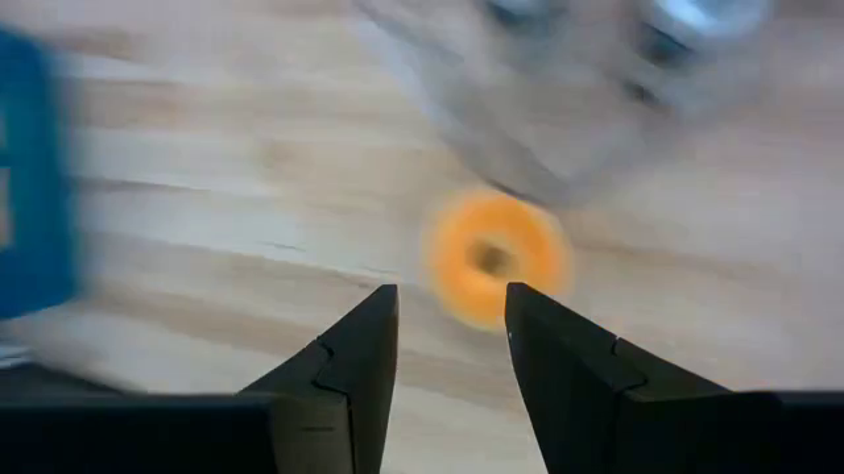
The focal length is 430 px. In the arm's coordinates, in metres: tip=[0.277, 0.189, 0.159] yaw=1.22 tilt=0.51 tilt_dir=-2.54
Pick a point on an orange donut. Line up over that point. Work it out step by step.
Orange donut: at (496, 242)
Spot straight below the gripper: (545, 254)
Offset right in the image: about -0.027 m
Offset up in the image: about 0.005 m
Image right, in the arm's axes = (cos(yaw), sin(yaw)) = (cos(1.22), sin(1.22)) = (0.344, 0.939)
Image up, in the arm's axes = (-sin(yaw), cos(yaw)) = (-0.939, 0.344)
Move = offset right * image right + offset up * image up = -0.027 * (0.344, 0.939) + 0.005 * (-0.939, 0.344) = (-0.014, -0.024) m
Target = tip + move = (0.277, 0.189) + (-0.014, -0.024) = (0.263, 0.165) m
Distance to move = sqrt((-0.014)^2 + (-0.024)^2) = 0.028 m
Already lined up (within 0.02 m)? 0.028 >= 0.02, so no
